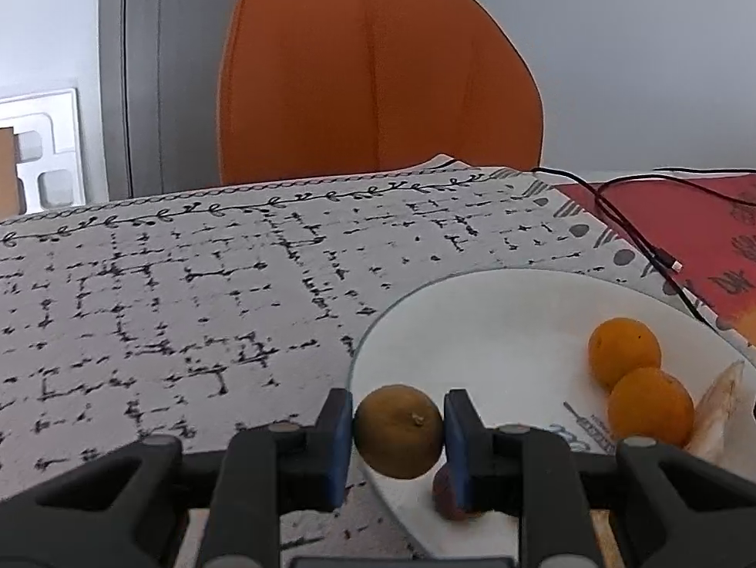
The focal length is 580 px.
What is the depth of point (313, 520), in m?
0.20
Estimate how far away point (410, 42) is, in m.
0.74
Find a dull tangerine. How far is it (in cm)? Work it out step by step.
Location: (399, 431)
Edges: (398, 384), (398, 479)
Apparent size = 479 - 384 = 95 px
Real size ≈ 2.2 cm
Depth = focal length · real size / apparent size = 580 · 2.2 / 95 = 13.4 cm
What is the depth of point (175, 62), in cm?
142.5
